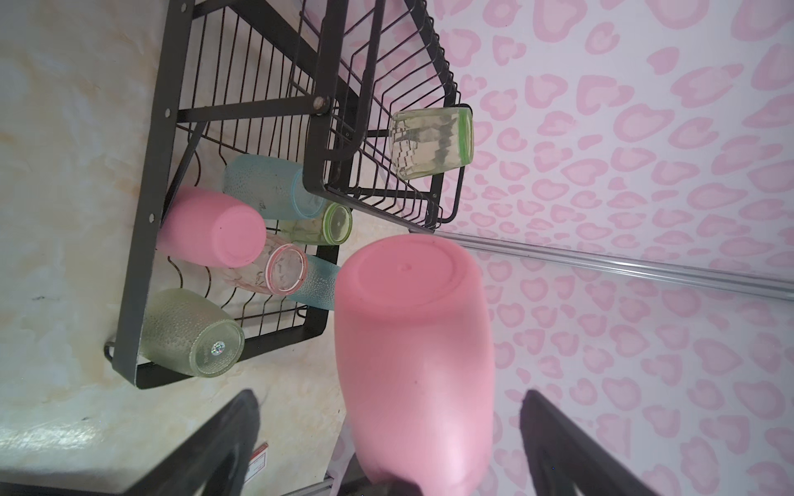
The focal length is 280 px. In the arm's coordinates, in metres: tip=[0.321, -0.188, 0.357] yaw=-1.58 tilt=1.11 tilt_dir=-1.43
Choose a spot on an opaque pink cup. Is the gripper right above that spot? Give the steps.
Opaque pink cup: pixel (213, 233)
Where the gripper would land: (36, 248)
Offset right in the image ≈ 0.079 m
Offset up in the image ≈ 0.009 m
Image right, in the arm's axes = (cos(yaw), sin(yaw)) = (cos(-1.58), sin(-1.58)) = (-0.009, -1.000)
Image up, in the arm's axes = (-sin(yaw), cos(yaw)) = (1.000, -0.009)
Move = offset right × image right + offset up × image up = 0.079 × (-0.009, -1.000) + 0.009 × (1.000, -0.009) = (0.008, -0.079) m
Goal = tip + move = (0.321, -0.188) + (0.008, -0.079) = (0.329, -0.267) m
Distance to move = √(0.008² + (-0.079)²) = 0.079 m
Lined up (within 0.02 m)? 0.079 ≥ 0.02, so no
